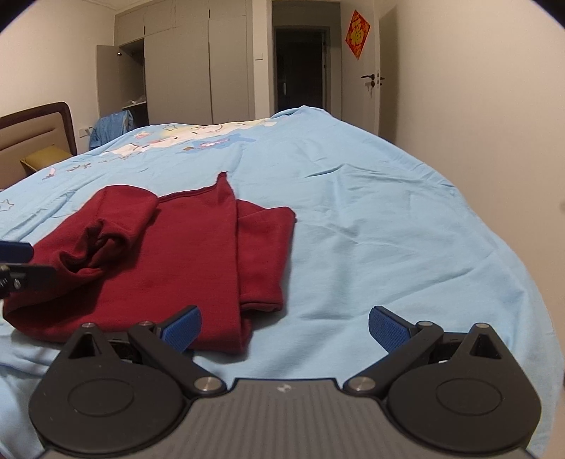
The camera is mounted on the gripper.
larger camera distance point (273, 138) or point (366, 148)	point (273, 138)
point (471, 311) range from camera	17.5 cm
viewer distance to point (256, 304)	19.5 cm
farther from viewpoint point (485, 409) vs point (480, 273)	point (480, 273)
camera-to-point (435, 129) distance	163.6 cm
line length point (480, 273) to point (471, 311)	5.6 cm
